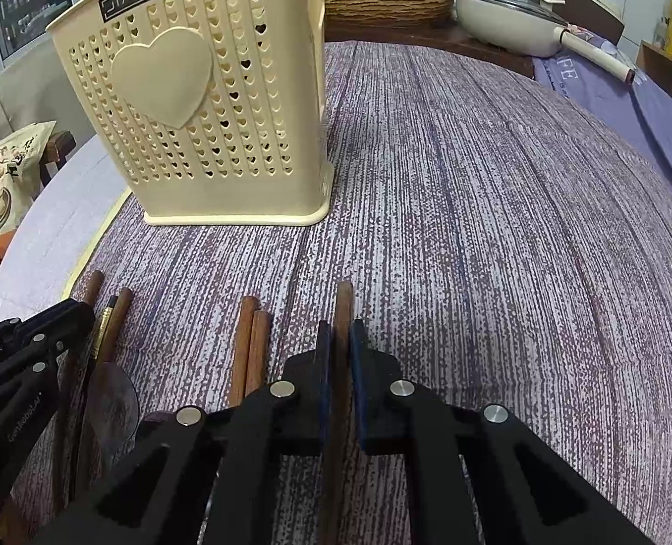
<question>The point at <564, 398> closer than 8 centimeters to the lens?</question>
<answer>Nope.</answer>
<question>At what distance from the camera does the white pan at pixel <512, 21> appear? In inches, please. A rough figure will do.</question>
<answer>I'd say 15 inches.</answer>
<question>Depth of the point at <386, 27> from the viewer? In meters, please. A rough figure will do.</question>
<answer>Around 0.54 meters.</answer>
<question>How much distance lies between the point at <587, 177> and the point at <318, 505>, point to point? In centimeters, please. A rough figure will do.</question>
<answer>Looks like 30 centimeters.</answer>
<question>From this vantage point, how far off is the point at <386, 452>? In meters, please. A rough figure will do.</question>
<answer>0.07 meters, roughly.</answer>
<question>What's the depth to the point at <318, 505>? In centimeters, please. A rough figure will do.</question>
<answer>9 centimeters, roughly.</answer>
